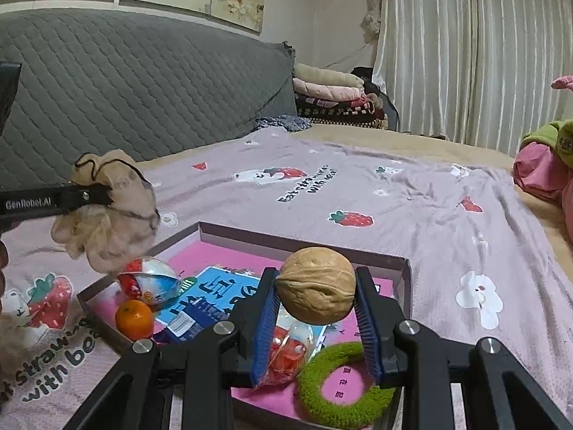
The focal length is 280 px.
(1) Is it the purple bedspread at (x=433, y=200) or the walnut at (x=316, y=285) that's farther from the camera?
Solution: the purple bedspread
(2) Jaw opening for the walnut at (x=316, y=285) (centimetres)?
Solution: about 3.1 cm
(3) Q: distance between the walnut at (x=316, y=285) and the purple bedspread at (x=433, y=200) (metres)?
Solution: about 0.533 m
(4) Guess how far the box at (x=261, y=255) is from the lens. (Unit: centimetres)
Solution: about 35.8 cm
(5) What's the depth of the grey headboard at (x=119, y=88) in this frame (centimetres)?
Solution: about 66.1 cm
